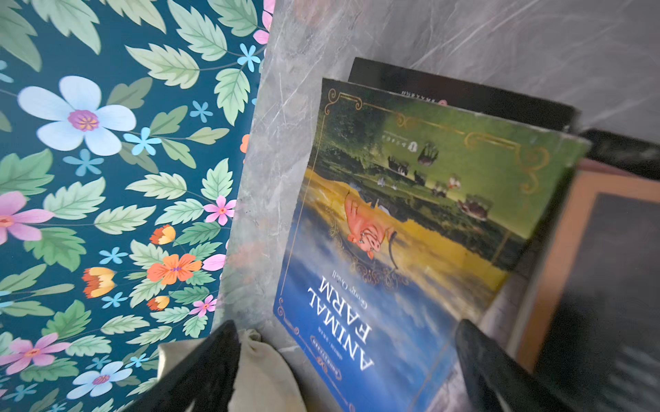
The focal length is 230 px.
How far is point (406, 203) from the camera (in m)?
0.13
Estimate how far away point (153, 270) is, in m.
0.41
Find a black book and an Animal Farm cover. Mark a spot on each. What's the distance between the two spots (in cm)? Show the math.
Black book: pixel (464, 93), depth ~ 13.1 cm
Animal Farm cover: pixel (411, 232), depth ~ 13.0 cm
Gap across the image ~ 7.9 cm
Depth gap = 13.1 - 13.0 = 0.1 cm
Distance = sqrt(gap across the image**2 + depth gap**2) = sqrt(7.9**2 + 0.1**2) = 7.9 cm
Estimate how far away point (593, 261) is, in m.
0.07
